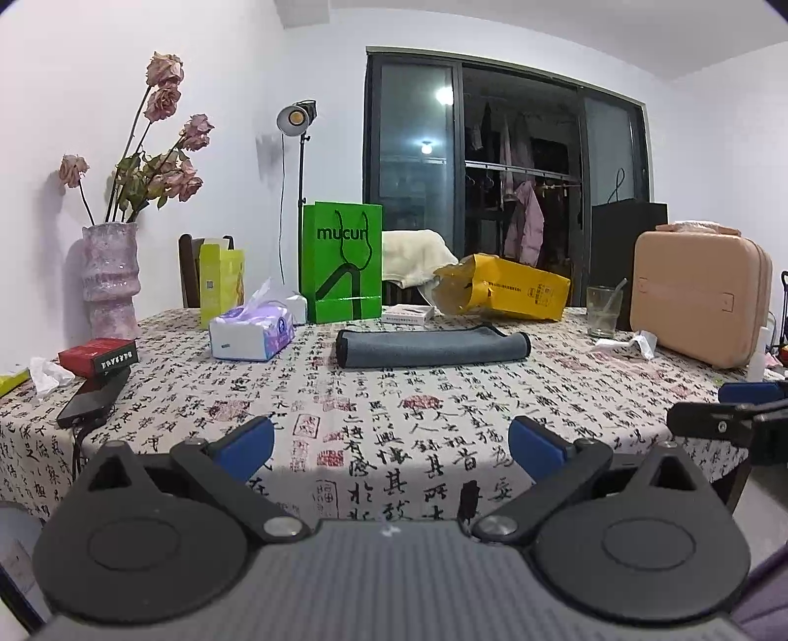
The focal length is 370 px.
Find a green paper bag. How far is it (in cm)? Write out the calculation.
Position in the image: (342, 261)
Opposite edges: (301, 262), (381, 262)
Span in pixels = 381 - 301 = 80 px
Actual span ~ 18.8 cm
Depth = focal length * actual span / span in pixels = 370 * 18.8 / 80 = 87.0 cm
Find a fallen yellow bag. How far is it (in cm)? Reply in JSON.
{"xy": [507, 289], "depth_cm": 78.8}
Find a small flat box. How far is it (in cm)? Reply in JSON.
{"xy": [408, 313], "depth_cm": 82.9}
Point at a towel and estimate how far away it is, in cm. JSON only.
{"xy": [432, 347], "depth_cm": 53.1}
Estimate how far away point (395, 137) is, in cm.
227.0
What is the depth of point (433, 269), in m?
1.745
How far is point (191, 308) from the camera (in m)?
1.082
